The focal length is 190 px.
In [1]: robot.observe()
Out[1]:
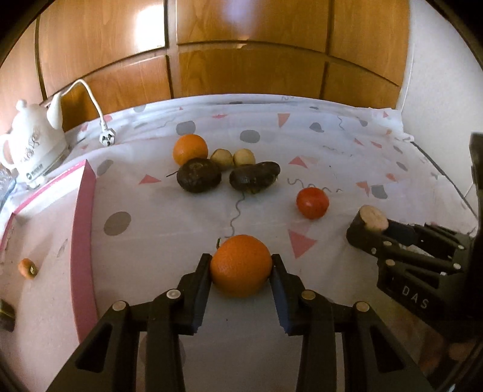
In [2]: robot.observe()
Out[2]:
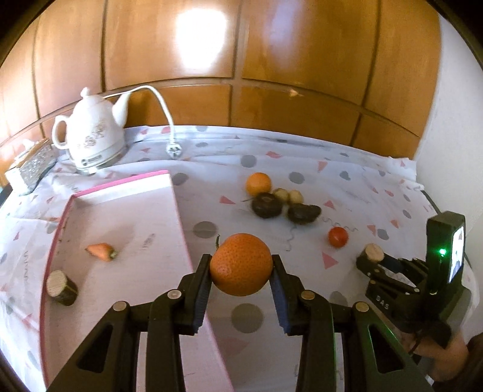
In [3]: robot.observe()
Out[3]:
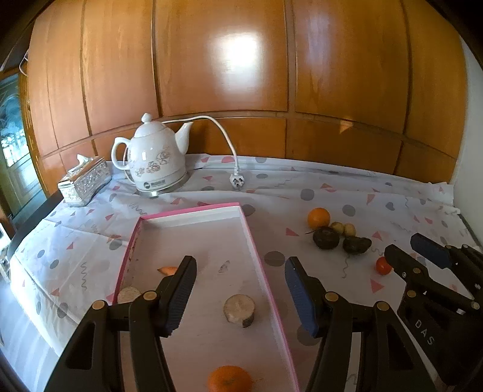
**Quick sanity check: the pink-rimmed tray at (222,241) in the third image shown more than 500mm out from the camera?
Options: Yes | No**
No

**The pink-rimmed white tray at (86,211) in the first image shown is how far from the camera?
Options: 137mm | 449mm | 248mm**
137mm

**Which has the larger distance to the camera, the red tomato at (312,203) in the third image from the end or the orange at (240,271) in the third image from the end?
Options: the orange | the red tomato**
the red tomato

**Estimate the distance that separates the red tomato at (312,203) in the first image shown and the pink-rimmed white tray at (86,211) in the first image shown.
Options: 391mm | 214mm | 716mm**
214mm

